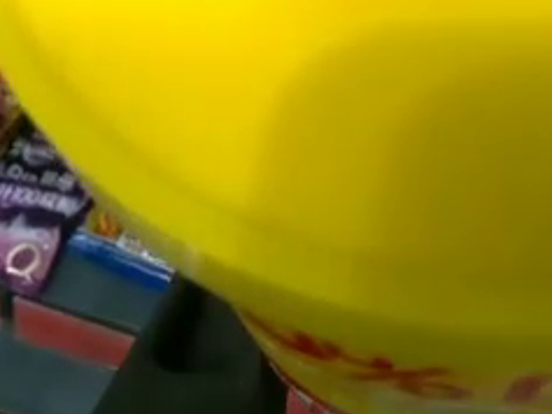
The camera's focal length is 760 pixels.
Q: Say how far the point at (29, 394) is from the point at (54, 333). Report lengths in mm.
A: 414 millimetres
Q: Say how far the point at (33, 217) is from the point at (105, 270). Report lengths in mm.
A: 91 millimetres
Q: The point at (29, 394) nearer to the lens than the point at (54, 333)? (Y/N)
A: N
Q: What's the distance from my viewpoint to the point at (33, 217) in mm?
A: 765 millimetres
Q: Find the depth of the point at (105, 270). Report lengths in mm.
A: 739 millimetres
